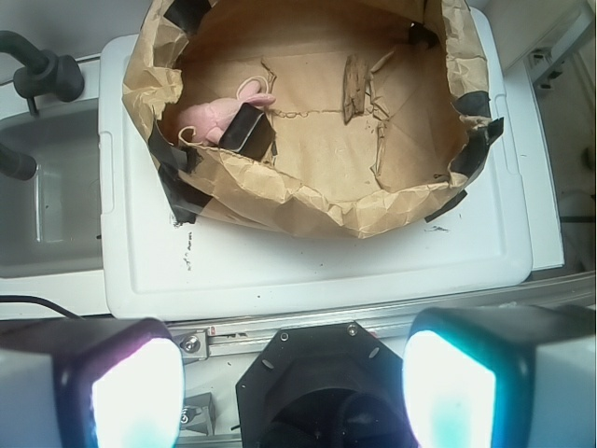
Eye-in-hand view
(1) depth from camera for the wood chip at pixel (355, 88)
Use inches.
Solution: 11.7
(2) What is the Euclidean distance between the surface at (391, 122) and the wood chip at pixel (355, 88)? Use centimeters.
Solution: 4.8
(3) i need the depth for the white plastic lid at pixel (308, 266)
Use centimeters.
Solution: 28.7
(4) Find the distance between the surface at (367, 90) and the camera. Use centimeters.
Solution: 30.2
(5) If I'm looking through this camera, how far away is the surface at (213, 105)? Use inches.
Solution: 10.7
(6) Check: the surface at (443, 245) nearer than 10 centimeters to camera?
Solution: No.
